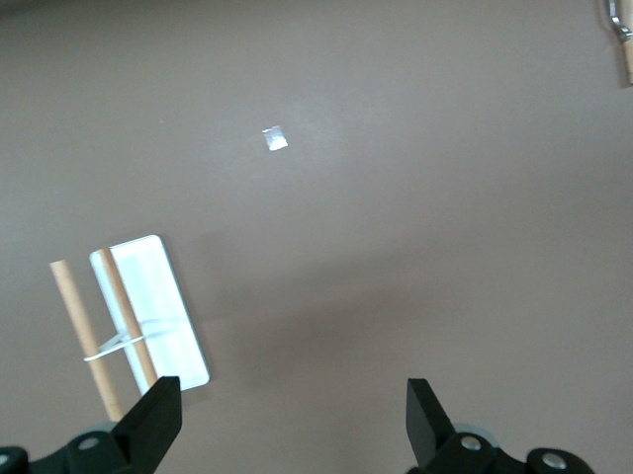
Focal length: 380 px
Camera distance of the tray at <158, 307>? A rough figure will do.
I'd estimate 23 inches.

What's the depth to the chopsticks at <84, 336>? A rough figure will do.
The depth is 17 inches.

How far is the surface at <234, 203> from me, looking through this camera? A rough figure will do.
Roughly 22 inches.

